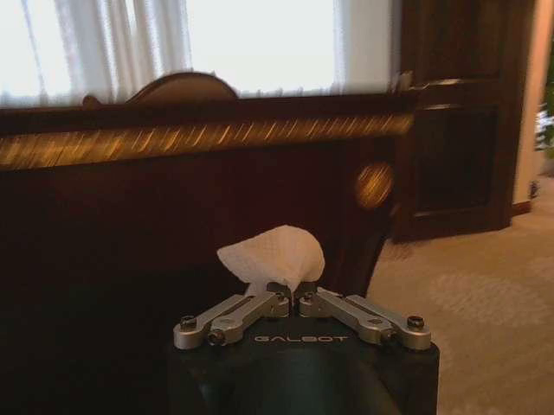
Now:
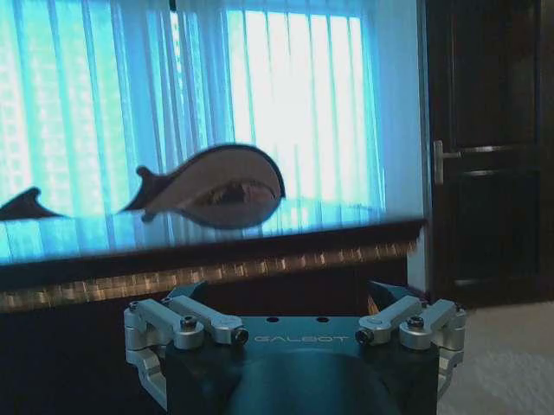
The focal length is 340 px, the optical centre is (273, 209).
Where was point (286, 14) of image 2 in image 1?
out of view
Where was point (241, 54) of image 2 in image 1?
out of view
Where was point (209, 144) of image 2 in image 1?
[165, 75]
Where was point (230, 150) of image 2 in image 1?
[188, 79]
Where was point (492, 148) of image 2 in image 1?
[457, 81]
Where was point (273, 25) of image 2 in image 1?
out of view
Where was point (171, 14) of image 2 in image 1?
out of view
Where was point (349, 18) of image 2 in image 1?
out of view
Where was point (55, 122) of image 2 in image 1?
out of view
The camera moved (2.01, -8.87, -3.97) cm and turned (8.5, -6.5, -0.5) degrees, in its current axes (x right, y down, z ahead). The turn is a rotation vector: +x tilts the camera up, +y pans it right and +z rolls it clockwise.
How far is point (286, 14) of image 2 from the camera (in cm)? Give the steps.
Match in image 1: out of view, so can't triangulate
Depth by eye ≈ 262.8 cm
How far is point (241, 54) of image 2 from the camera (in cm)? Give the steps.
Match in image 1: out of view, so can't triangulate
Depth by eye ≈ 256.1 cm
